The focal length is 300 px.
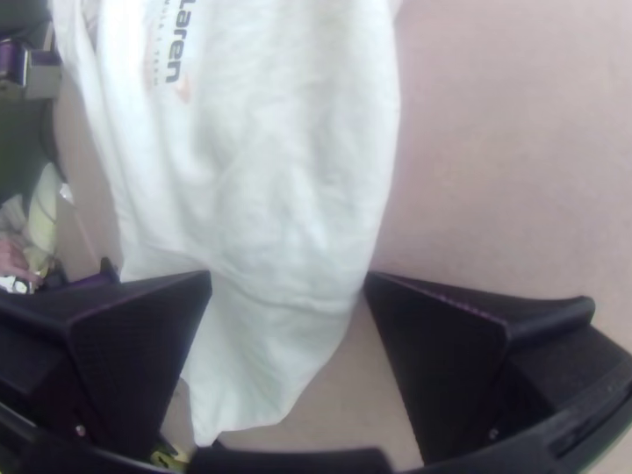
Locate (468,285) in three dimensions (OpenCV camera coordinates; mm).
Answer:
(55, 19, 99)

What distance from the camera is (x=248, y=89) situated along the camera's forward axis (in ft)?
0.307

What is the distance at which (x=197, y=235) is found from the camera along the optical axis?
0.130 m

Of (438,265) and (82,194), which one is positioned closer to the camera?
(438,265)

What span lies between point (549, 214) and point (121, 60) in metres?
0.201

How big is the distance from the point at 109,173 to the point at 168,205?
0.245ft

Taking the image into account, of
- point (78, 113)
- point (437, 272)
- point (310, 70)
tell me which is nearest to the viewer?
point (310, 70)

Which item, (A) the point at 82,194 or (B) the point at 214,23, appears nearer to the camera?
(B) the point at 214,23

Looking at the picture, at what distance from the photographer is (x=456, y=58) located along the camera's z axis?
0.258 feet

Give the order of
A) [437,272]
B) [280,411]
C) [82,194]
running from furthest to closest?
[82,194]
[280,411]
[437,272]

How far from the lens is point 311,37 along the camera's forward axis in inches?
3.12

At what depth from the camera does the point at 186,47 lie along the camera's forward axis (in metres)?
0.103

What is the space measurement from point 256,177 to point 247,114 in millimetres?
23

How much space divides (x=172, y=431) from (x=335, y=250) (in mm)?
447

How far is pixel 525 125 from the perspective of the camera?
0.075 meters

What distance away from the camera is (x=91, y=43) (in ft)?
0.481

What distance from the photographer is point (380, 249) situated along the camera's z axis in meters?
0.113

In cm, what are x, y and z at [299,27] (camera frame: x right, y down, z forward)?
(-0.4, -6.7, 8.0)

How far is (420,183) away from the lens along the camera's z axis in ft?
0.324

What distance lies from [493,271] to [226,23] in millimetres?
135

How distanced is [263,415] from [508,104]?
7.74 inches

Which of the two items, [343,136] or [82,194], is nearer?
[343,136]

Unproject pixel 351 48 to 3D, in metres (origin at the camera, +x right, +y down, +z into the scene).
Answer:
(0.011, -0.054, 0.075)
